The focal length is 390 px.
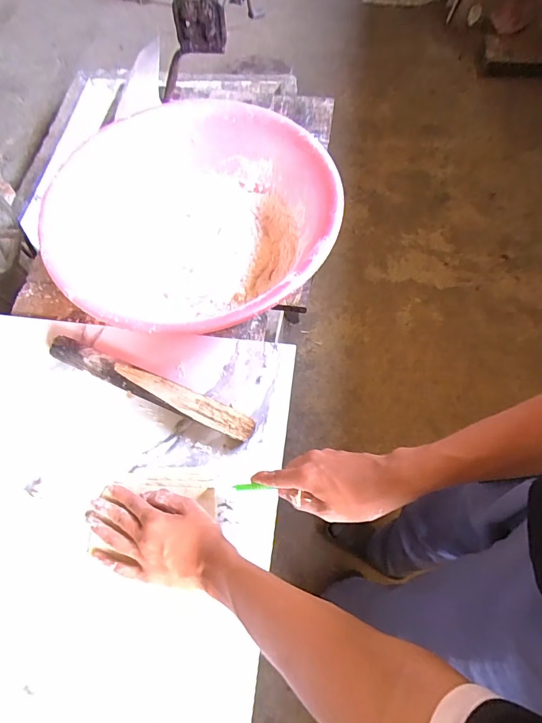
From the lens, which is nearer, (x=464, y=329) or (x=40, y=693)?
(x=40, y=693)

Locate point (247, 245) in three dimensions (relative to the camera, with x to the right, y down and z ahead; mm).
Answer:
(-39, -193, 656)

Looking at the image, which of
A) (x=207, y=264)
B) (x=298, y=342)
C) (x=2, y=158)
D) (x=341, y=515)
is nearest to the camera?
(x=341, y=515)

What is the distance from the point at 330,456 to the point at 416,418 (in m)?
1.10

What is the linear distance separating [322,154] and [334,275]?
111.3 centimetres

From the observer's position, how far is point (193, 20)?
0.53m

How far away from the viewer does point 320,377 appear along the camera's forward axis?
4.844ft

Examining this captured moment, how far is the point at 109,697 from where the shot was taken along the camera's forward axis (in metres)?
0.41

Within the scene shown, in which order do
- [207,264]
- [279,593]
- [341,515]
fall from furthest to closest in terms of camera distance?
1. [207,264]
2. [341,515]
3. [279,593]

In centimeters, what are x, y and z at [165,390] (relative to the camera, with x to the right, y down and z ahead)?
(-13.8, 3.7, 51.8)

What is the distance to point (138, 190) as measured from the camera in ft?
2.13

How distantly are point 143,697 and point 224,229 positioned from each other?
64.3 centimetres

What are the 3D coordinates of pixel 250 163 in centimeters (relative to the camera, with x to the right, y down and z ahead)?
(-3.4, -33.8, 67.3)

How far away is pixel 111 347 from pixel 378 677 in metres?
0.50

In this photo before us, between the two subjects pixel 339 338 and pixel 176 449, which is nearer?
pixel 176 449

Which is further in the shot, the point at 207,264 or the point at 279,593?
the point at 207,264

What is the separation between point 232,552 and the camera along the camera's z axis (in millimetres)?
405

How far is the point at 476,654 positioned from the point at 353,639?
14.44 inches

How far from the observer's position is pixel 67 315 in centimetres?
61.3

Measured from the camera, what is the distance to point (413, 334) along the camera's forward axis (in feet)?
5.13

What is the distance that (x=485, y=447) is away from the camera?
0.35 meters

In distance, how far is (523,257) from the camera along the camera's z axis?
1725mm

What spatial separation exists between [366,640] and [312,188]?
1.858ft
